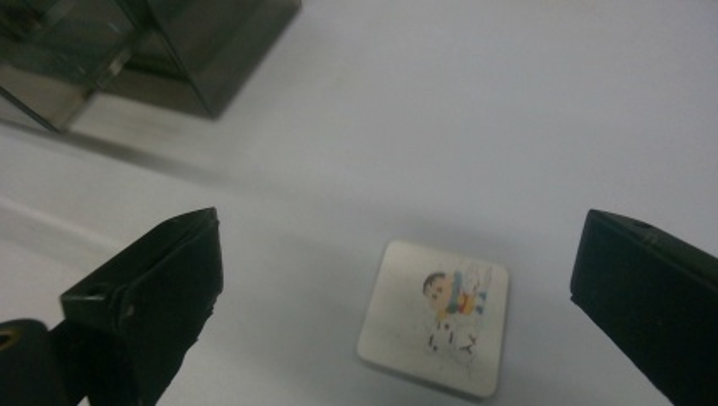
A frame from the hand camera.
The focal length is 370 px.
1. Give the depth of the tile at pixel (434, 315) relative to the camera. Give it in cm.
16.3 cm
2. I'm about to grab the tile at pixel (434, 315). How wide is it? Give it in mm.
58 mm
